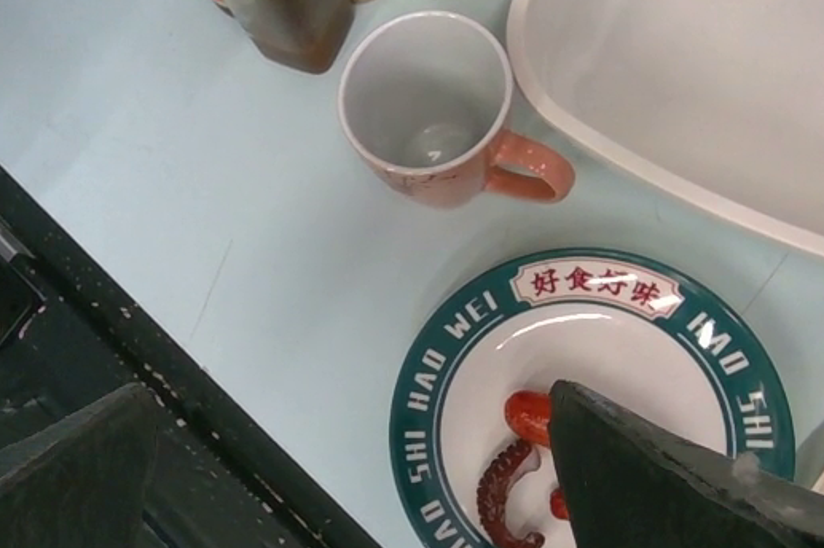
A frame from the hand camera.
Query: Which border of the frame, right or left, lies nearest the green-rimmed plate located at column 584, row 314?
Result: Right
Query: Tapping the white basin located at column 781, row 67 on its right edge sends it which way, toward the centre or away from the centre of the image?
Result: Toward the centre
Query: To measure how far the pink-handled mug located at column 429, row 86 is from the gripper, holding the tape's zero end at the pink-handled mug located at column 429, row 86, which way would the tape run as seen from the camera, right or left?
Result: Left
